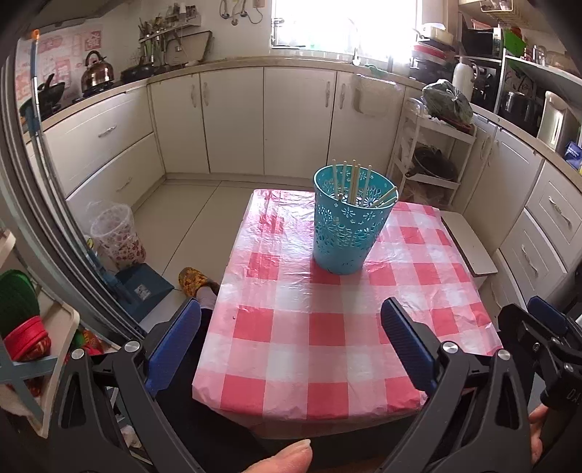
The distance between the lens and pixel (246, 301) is three hundred thirty-eight millimetres.
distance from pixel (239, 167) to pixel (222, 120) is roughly three hundred eighteen millimetres
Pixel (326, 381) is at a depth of two hundred fifty millimetres.
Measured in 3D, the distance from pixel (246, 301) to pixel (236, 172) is one thousand one hundred sixty-one millimetres.
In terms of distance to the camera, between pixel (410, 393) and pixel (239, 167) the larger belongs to pixel (239, 167).
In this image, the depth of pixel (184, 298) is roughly seven hundred eighty-eight millimetres.
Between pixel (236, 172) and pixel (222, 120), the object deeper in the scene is pixel (236, 172).
